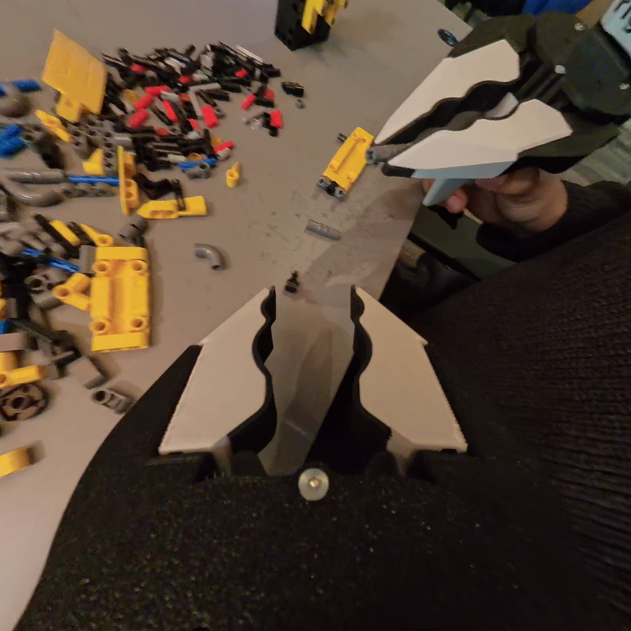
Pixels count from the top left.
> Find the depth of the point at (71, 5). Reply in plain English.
The point at (71, 5) appears at a camera distance of 0.194 meters.
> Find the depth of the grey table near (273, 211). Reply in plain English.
The grey table near (273, 211) appears at a camera distance of 0.190 meters.
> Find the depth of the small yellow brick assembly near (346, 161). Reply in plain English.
The small yellow brick assembly near (346, 161) appears at a camera distance of 0.223 meters.
